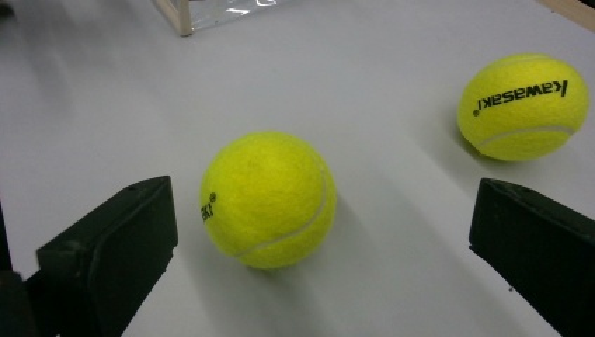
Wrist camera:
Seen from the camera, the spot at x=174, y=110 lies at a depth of 22 centimeters.
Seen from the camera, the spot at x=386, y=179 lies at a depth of 20 centimeters.
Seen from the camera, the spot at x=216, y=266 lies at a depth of 17 centimeters.
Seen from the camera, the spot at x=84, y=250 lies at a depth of 5 centimeters.
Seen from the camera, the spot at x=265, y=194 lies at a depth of 12 centimeters.
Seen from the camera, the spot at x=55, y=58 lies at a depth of 24 centimeters.
